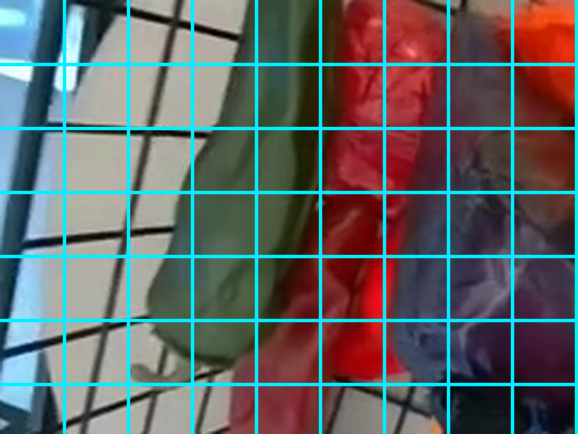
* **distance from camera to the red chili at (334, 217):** 23.0 centimetres
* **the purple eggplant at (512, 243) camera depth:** 10.1 centimetres
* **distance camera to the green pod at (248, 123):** 21.1 centimetres
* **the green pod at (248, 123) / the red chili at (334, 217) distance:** 3.8 centimetres
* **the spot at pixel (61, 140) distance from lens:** 33.1 centimetres
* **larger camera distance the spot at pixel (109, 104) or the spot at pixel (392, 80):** the spot at pixel (109, 104)
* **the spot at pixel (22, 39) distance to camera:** 109.7 centimetres
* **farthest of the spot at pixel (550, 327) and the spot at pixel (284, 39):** the spot at pixel (284, 39)
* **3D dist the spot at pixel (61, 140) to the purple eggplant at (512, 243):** 26.0 centimetres
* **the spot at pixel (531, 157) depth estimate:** 11.2 centimetres
